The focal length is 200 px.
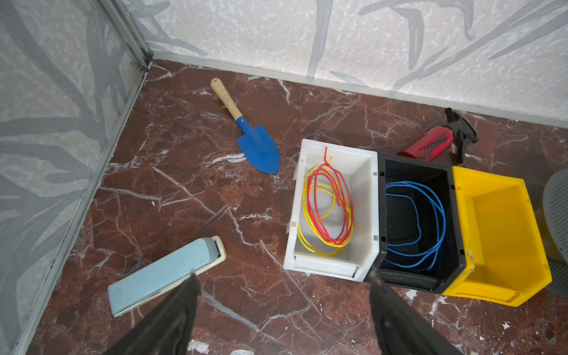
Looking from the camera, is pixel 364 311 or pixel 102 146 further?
pixel 102 146

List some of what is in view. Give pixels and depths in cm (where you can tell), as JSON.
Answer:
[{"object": "cables", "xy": [442, 215]}, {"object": "red spray bottle", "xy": [430, 147], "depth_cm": 36.2}, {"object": "blue trowel", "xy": [258, 147], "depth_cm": 37.8}]

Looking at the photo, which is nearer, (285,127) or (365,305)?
(365,305)

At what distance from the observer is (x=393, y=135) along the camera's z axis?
1.375ft

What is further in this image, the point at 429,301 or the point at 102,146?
the point at 102,146

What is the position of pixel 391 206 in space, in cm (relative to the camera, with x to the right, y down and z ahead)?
(20.0, 5.1, 36.5)

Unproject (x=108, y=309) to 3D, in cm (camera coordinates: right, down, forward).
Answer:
(-25.2, 17.9, 28.6)

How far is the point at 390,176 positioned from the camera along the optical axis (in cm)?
34.6

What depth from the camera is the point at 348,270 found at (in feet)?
0.95

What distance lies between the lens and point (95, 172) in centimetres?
39.1

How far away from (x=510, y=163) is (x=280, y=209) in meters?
0.50

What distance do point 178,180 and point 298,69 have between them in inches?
13.54

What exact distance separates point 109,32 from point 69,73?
0.387 ft

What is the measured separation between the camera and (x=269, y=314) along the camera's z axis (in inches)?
11.84

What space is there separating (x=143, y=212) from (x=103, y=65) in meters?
0.29

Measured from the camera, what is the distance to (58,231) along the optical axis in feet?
1.13

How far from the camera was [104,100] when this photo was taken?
398mm

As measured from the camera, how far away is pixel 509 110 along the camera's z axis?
0.50m
